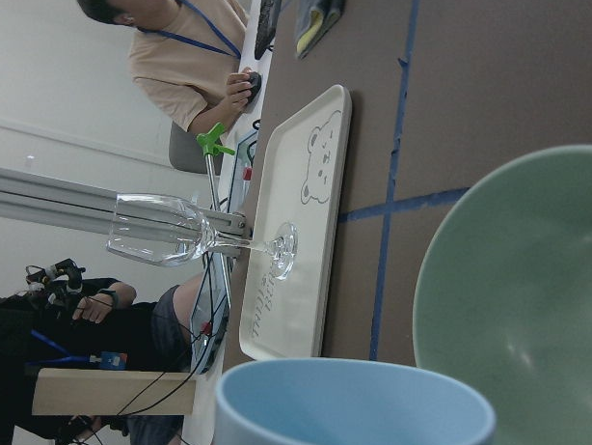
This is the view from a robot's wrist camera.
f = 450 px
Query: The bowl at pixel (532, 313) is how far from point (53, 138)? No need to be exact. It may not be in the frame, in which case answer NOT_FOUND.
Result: Just about 261 cm.
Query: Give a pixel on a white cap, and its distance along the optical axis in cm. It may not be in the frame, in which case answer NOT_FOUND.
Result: NOT_FOUND
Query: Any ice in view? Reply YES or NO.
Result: NO
